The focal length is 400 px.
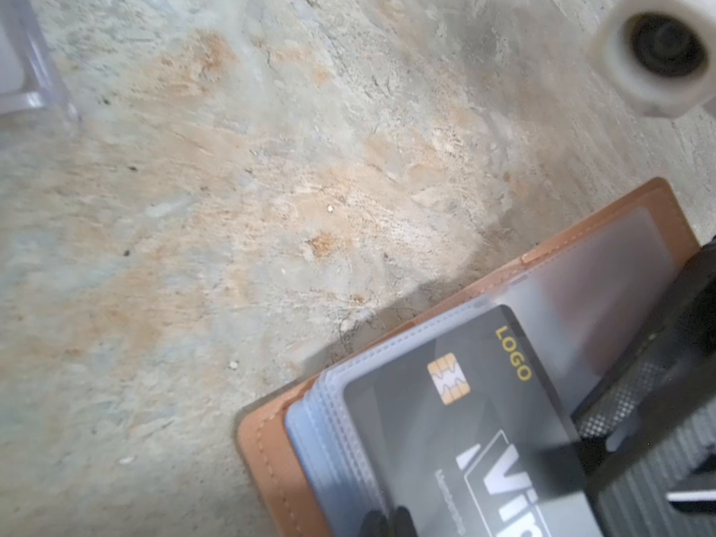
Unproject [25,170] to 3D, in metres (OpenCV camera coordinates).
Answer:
(-0.068, -0.019, 0.090)

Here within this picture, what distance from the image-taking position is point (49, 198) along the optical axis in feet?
0.30

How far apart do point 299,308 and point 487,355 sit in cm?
5.0

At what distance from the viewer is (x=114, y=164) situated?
9.8 cm

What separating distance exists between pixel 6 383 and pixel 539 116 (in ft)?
0.64

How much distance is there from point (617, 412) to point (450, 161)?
0.305ft

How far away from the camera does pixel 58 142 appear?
9.4 centimetres

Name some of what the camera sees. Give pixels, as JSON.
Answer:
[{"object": "clear plastic box", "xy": [37, 94]}]

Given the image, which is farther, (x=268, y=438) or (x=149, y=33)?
(x=149, y=33)

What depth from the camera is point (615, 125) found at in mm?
206

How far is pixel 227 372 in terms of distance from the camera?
0.09m

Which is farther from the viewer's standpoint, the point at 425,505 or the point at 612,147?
the point at 612,147

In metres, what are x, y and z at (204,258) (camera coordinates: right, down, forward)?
(-0.037, -0.002, 0.101)

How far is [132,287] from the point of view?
92mm

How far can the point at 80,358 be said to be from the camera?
84 mm

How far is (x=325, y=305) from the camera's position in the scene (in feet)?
0.36
